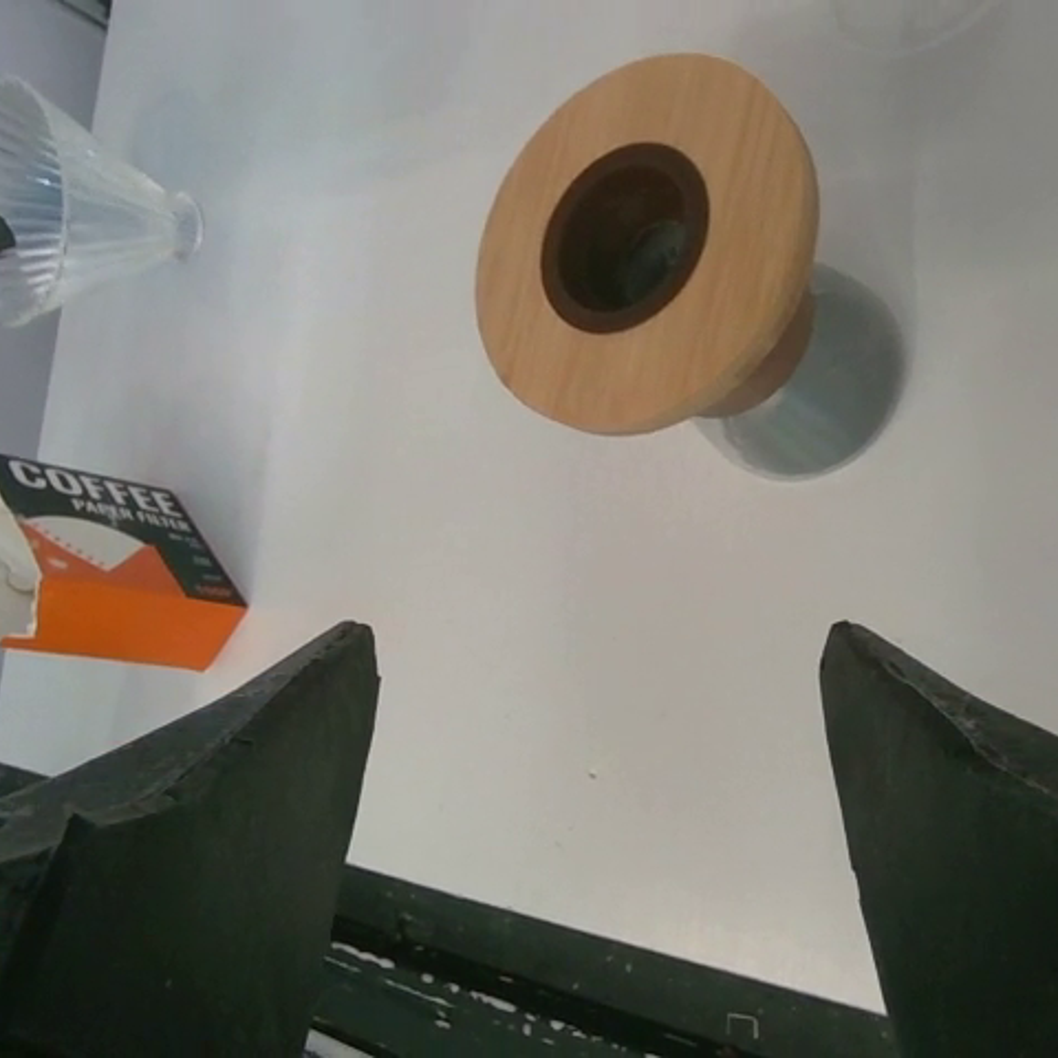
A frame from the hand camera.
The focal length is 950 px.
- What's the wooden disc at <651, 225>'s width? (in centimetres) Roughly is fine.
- 12 cm.
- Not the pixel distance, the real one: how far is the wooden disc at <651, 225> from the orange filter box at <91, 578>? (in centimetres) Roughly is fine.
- 39 cm.
